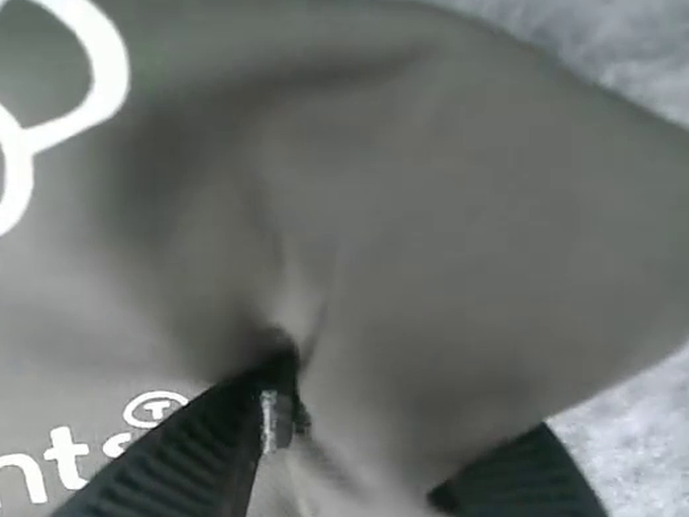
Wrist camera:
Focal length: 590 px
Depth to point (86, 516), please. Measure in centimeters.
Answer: About 8.1 centimeters.
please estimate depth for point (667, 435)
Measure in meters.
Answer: Roughly 0.136 meters.
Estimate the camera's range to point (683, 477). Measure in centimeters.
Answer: Roughly 14.6 centimeters.
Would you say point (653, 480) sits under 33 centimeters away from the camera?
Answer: yes
